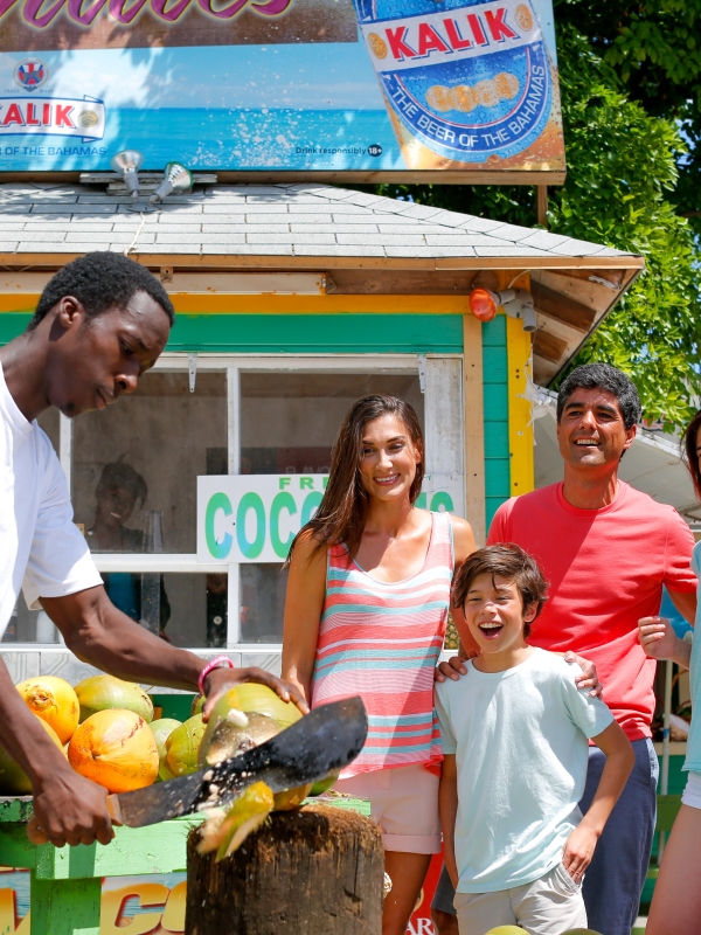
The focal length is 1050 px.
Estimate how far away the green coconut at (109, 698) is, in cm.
349.0
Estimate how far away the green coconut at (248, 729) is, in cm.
212.3
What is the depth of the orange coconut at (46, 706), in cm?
313.5
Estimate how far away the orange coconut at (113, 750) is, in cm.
293.8
